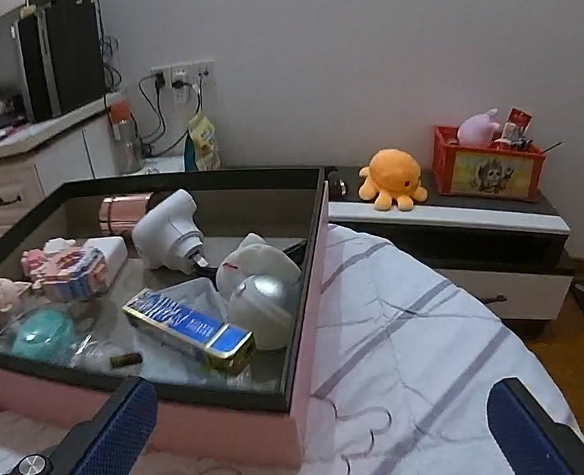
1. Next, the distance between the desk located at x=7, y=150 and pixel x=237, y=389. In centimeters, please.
approximately 112.3 cm
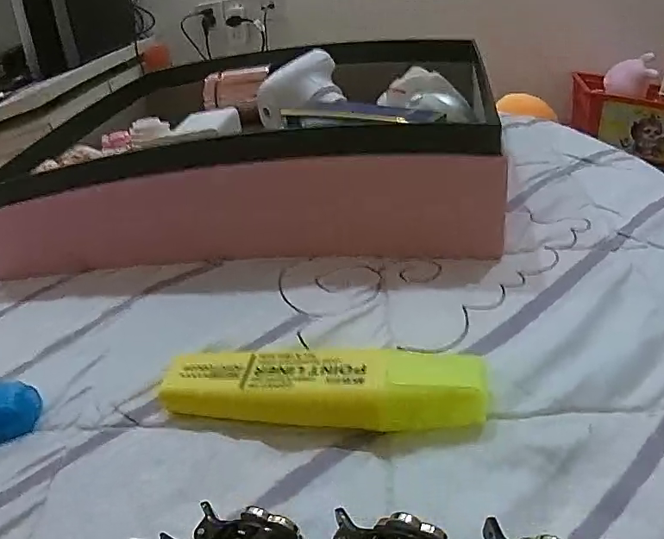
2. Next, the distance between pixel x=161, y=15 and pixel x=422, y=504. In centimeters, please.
approximately 155.4 cm
